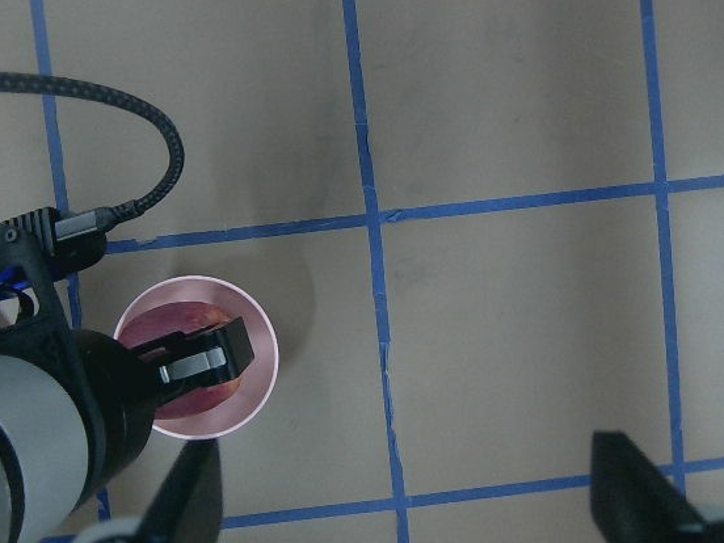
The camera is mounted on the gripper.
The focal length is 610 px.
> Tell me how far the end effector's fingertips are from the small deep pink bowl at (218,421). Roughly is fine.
33cm
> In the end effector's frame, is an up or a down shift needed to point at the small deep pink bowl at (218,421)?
down
